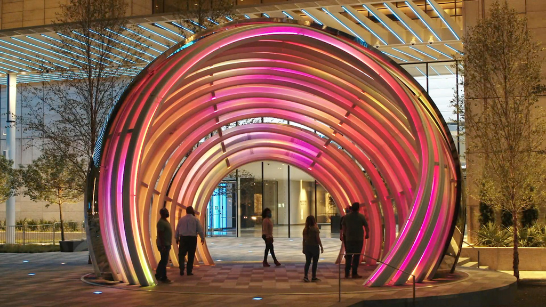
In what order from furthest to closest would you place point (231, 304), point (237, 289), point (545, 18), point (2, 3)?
point (2, 3) → point (545, 18) → point (237, 289) → point (231, 304)

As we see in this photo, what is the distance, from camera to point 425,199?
11.1 m

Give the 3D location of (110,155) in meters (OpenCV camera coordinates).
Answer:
(-2.88, 0.03, 11.61)

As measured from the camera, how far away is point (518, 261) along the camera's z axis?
1517 centimetres

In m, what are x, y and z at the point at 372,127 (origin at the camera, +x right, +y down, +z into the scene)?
(2.10, -0.55, 13.83)

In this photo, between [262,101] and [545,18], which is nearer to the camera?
[262,101]

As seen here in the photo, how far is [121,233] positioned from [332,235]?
793 inches

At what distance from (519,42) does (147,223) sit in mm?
9870

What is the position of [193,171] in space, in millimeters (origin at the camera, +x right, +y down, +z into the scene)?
(-2087, 482, 17109)

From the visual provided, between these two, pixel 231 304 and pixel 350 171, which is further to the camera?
pixel 350 171

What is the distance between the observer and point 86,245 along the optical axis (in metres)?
22.4

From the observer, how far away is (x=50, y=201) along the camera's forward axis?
26.9m

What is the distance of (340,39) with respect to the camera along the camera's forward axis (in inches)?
449

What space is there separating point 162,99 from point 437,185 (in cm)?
496

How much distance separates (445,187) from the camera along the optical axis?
12.0m

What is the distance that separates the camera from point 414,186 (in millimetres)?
13984

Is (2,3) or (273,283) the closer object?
(273,283)

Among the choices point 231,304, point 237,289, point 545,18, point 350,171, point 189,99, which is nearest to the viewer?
point 231,304

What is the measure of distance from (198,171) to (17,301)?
7.71 metres

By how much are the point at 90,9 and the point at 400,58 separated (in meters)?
13.3

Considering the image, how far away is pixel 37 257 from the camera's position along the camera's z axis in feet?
63.6

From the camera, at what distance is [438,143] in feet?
39.0

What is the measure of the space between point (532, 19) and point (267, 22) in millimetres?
11312
